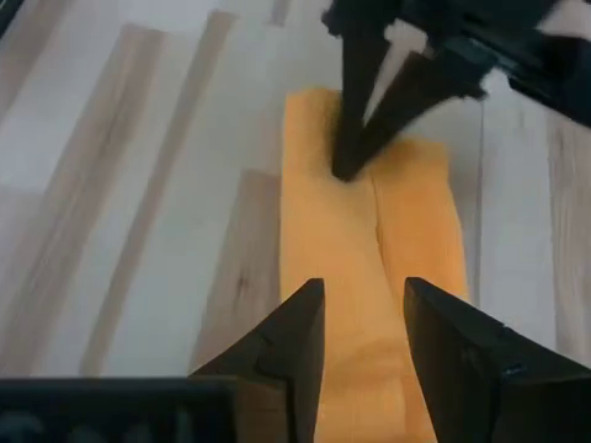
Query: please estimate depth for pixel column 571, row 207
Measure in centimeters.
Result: 23.0 centimeters
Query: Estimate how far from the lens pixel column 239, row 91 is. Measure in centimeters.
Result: 23.4 centimeters
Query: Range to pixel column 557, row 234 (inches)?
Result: 8.7 inches
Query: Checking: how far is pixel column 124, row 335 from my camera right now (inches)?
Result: 7.2 inches
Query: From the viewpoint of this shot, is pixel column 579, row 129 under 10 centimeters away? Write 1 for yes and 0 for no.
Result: 0
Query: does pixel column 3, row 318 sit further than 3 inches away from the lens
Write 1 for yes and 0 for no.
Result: 1
